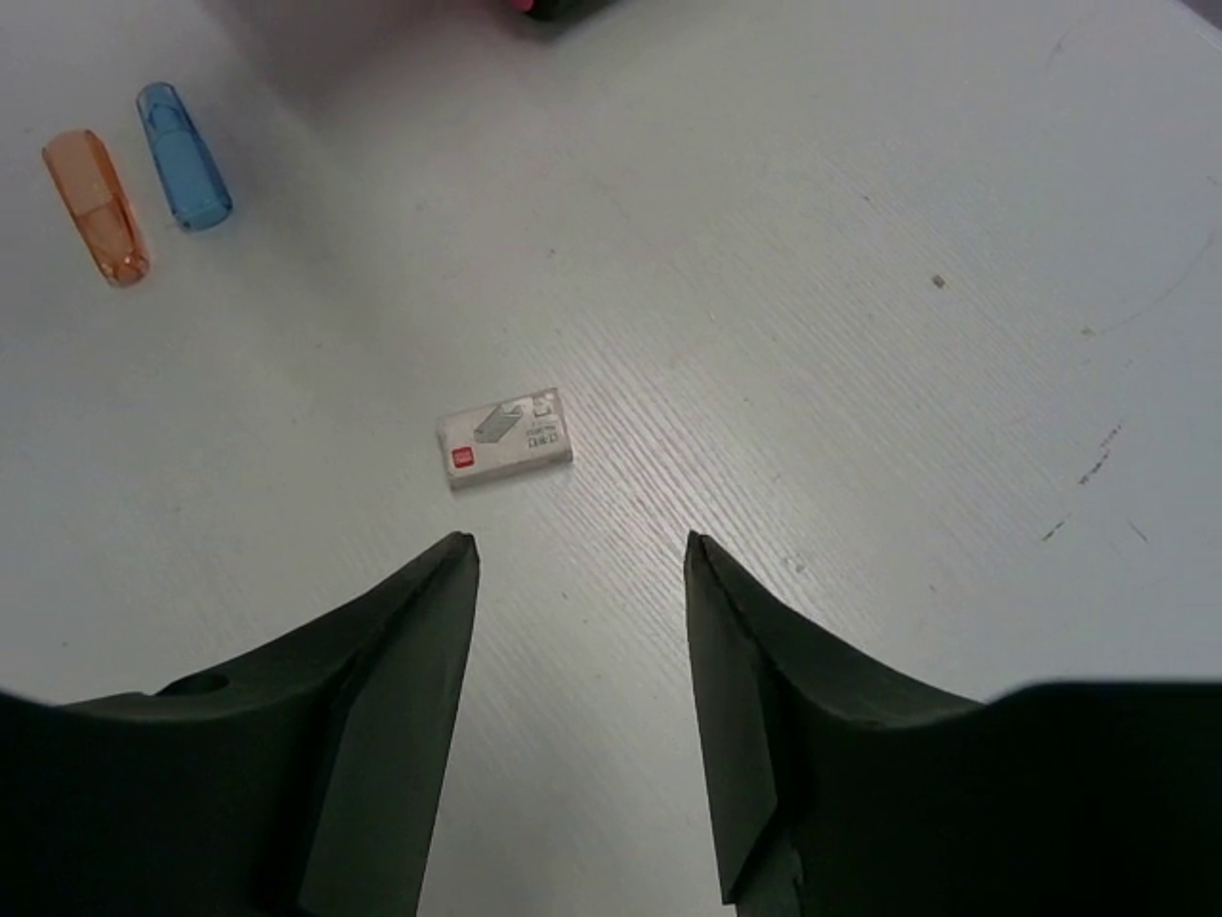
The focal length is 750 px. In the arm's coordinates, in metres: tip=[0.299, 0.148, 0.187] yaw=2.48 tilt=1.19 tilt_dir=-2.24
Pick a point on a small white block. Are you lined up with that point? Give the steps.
Small white block: at (520, 434)
Going straight down, the gripper lands at: (590, 632)
Error right in the picture ≈ -0.032 m
Error up in the picture ≈ 0.082 m
Picture right, in the arm's axes = (cos(yaw), sin(yaw)) = (cos(2.48), sin(2.48)) = (-0.789, 0.614)
Picture up, in the arm's axes = (-sin(yaw), cos(yaw)) = (-0.614, -0.789)
Move = error right × picture right + error up × picture up = -0.032 × (-0.789, 0.614) + 0.082 × (-0.614, -0.789) = (-0.025, -0.084) m
New position = tip + move = (0.299, 0.148) + (-0.025, -0.084) = (0.274, 0.064) m
Distance to move = √((-0.025)² + (-0.084)²) = 0.088 m
Lined up (within 0.02 m)? 0.088 ≥ 0.02, so no
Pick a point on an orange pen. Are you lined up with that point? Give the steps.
Orange pen: at (79, 161)
Going straight down, the gripper lands at: (590, 632)
Error right in the picture ≈ -0.252 m
Error up in the picture ≈ 0.222 m
Picture right, in the arm's axes = (cos(yaw), sin(yaw)) = (cos(2.48), sin(2.48)) = (-0.789, 0.614)
Picture up, in the arm's axes = (-sin(yaw), cos(yaw)) = (-0.614, -0.789)
Move = error right × picture right + error up × picture up = -0.252 × (-0.789, 0.614) + 0.222 × (-0.614, -0.789) = (0.063, -0.330) m
New position = tip + move = (0.299, 0.148) + (0.063, -0.330) = (0.362, -0.182) m
Distance to move = √(0.063² + (-0.330)²) = 0.336 m
Lined up (within 0.02 m)? 0.336 ≥ 0.02, so no
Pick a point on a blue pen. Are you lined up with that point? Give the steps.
Blue pen: at (193, 182)
Going straight down, the gripper lands at: (590, 632)
Error right in the picture ≈ -0.194 m
Error up in the picture ≈ 0.209 m
Picture right, in the arm's axes = (cos(yaw), sin(yaw)) = (cos(2.48), sin(2.48)) = (-0.789, 0.614)
Picture up, in the arm's axes = (-sin(yaw), cos(yaw)) = (-0.614, -0.789)
Move = error right × picture right + error up × picture up = -0.194 × (-0.789, 0.614) + 0.209 × (-0.614, -0.789) = (0.025, -0.284) m
New position = tip + move = (0.299, 0.148) + (0.025, -0.284) = (0.324, -0.136) m
Distance to move = √(0.025² + (-0.284)²) = 0.285 m
Lined up (within 0.02 m)? 0.285 ≥ 0.02, so no
